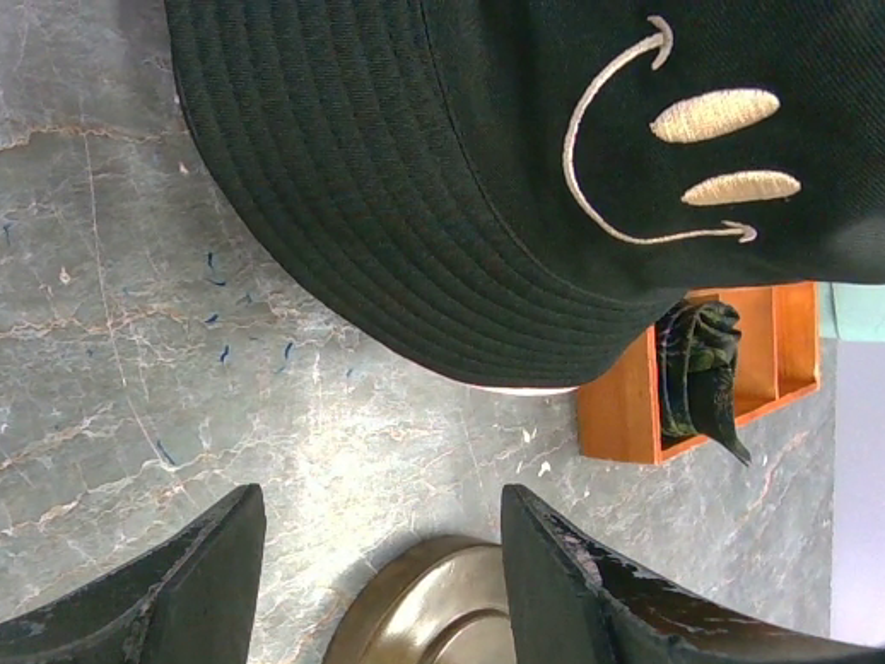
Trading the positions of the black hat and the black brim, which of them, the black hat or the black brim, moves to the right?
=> The black brim.
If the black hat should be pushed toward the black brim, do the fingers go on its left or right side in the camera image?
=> Right.
